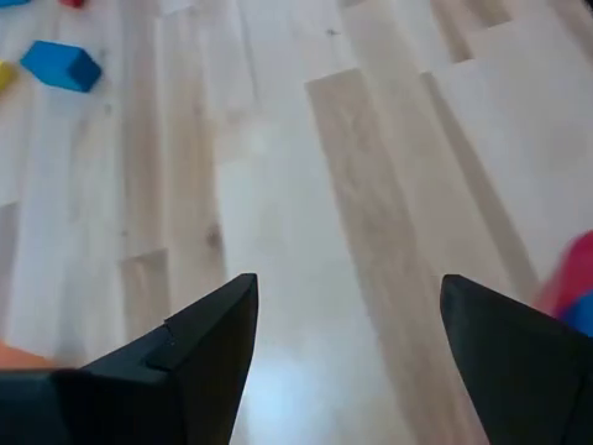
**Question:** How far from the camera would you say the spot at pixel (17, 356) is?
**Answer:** approximately 276 mm

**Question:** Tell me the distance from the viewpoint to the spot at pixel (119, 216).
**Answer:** approximately 325 mm

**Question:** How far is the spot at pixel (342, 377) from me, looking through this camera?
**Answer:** approximately 239 mm

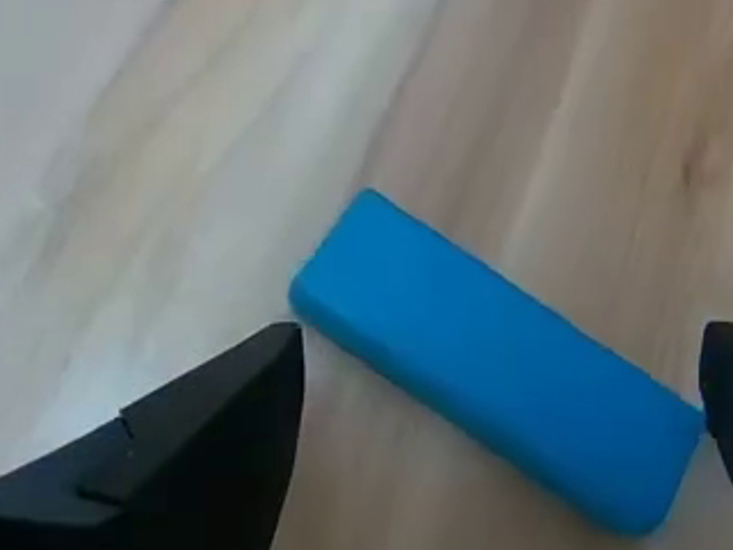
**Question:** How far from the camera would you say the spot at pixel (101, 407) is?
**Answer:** approximately 133 mm

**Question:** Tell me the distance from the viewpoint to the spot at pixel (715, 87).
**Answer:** approximately 168 mm

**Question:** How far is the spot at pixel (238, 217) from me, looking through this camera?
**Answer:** approximately 146 mm

